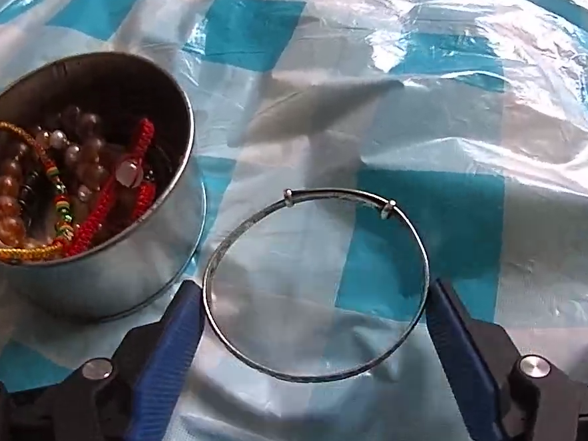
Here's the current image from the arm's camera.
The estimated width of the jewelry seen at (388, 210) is 0.078 m.
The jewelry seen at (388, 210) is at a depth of 0.147 m.
